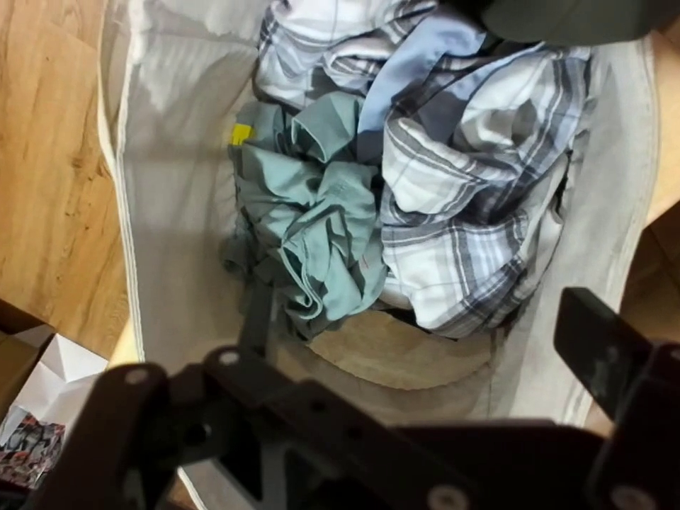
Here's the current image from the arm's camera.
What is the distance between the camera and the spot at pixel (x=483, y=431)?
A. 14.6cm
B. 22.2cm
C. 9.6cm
C. 9.6cm
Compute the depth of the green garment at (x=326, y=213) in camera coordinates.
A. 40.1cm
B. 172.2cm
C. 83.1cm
A. 40.1cm
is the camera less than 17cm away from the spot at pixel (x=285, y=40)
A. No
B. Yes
A. No
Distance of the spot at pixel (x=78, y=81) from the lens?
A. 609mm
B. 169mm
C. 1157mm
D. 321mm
C. 1157mm
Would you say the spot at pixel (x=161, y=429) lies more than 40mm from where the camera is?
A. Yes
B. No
A. Yes
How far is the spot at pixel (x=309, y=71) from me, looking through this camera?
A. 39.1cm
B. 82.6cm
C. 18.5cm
A. 39.1cm
